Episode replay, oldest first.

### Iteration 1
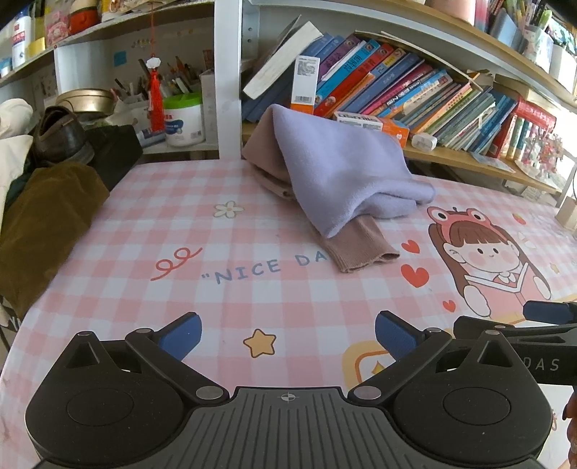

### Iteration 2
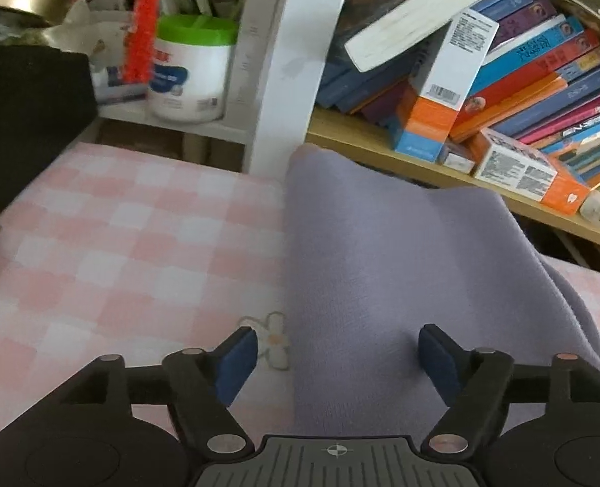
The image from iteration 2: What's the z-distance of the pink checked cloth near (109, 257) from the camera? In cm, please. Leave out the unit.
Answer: 21.3
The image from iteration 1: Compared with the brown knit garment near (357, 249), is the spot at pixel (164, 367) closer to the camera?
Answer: yep
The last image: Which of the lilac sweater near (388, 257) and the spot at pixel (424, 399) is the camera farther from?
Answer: lilac sweater near (388, 257)
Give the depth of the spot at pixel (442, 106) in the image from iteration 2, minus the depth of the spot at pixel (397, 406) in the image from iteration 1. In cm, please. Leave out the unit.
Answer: 24.0
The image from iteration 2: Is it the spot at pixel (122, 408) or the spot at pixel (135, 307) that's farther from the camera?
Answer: spot at pixel (135, 307)
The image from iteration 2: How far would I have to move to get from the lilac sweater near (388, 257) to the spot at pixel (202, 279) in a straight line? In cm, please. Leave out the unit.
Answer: 10.9
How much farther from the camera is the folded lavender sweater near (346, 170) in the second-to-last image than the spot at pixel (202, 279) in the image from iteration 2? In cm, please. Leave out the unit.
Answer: 9.2
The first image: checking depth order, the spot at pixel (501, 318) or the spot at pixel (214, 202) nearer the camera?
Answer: spot at pixel (501, 318)
